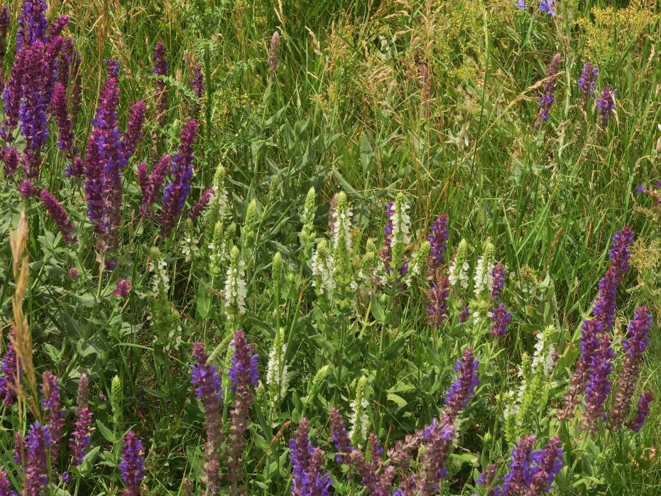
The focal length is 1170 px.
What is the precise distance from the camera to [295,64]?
15.5 feet

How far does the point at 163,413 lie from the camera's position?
324 centimetres

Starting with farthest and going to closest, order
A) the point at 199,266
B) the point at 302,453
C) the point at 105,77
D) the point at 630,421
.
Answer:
the point at 105,77 → the point at 199,266 → the point at 630,421 → the point at 302,453

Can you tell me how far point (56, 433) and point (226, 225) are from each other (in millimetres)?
1280

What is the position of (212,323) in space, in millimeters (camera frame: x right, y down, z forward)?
(-356, 229, 3539)

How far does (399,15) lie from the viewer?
4.92 meters

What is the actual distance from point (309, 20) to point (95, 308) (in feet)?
7.16

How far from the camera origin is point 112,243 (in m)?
3.14

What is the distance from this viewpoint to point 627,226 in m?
3.92

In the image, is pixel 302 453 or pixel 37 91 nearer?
pixel 302 453

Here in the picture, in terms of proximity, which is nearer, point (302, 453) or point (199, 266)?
point (302, 453)

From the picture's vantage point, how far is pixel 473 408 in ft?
10.6

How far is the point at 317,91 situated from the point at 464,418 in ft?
6.02

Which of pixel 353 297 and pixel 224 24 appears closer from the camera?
pixel 353 297

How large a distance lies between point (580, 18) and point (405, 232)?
4.68 ft

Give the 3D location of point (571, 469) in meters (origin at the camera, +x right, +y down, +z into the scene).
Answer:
(0.61, 0.56, 2.95)

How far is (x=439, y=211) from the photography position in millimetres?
4056

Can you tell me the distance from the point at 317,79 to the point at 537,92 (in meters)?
0.87

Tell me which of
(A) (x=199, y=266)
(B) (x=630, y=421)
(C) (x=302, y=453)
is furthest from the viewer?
(A) (x=199, y=266)

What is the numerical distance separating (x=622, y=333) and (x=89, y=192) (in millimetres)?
1636

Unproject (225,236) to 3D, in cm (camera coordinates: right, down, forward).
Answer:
(-31, -3, 350)

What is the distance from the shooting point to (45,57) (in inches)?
135

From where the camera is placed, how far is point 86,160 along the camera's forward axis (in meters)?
3.18
